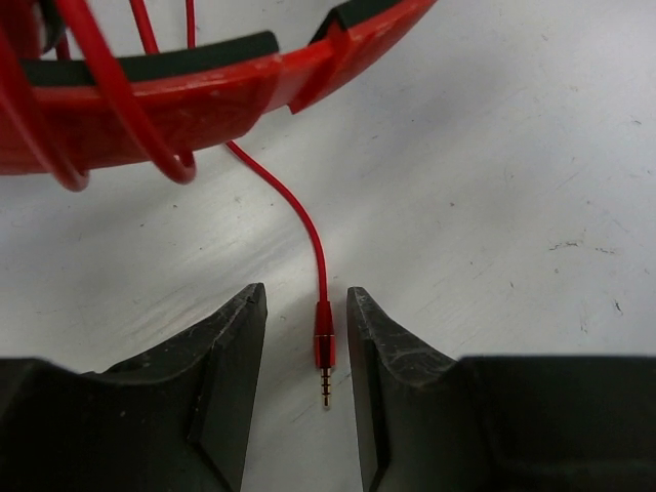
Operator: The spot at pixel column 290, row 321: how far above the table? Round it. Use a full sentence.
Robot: Measured up from the table, the spot at pixel column 290, row 321 is at 0 inches.
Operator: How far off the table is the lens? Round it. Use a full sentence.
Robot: The camera is 6 inches above the table.
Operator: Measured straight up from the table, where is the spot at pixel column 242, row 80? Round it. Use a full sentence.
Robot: Measured up from the table, the spot at pixel column 242, row 80 is at 4 inches.
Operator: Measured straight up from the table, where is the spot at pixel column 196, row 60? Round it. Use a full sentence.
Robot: Relative to the table, the height of the spot at pixel column 196, row 60 is 4 inches.
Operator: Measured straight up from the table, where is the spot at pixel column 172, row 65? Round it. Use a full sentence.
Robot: The spot at pixel column 172, row 65 is 4 inches above the table.
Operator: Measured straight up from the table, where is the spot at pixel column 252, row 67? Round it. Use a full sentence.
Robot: The spot at pixel column 252, row 67 is 4 inches above the table.
